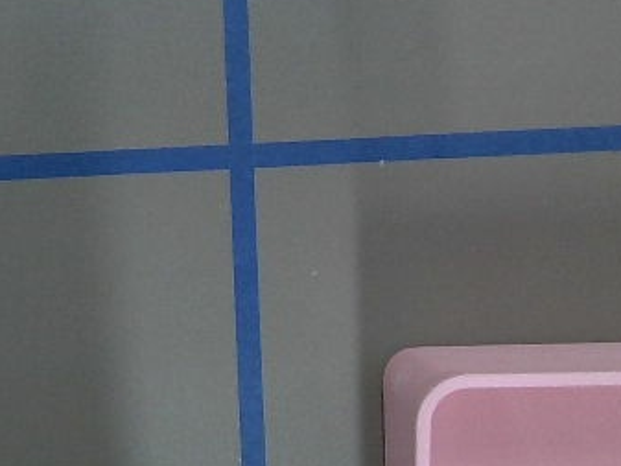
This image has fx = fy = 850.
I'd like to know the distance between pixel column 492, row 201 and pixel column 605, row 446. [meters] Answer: 0.109 meters
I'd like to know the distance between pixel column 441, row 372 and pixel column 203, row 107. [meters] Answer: 0.147 meters
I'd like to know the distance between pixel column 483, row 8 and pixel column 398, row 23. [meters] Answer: 0.034 meters
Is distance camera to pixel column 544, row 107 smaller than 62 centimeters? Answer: yep
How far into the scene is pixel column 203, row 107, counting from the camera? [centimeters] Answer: 34.5 centimeters
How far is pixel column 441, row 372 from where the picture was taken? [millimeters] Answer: 269 millimeters
